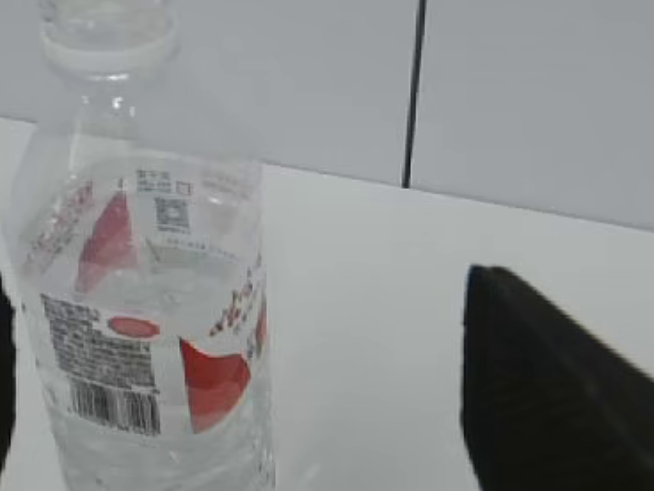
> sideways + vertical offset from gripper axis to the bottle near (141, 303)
Aligning the claw with the bottle near (141, 303) in the gripper's own frame takes 0.021 metres to the left and 0.051 metres down.
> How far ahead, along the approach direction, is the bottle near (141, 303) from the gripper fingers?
0.080 metres along the approach axis.
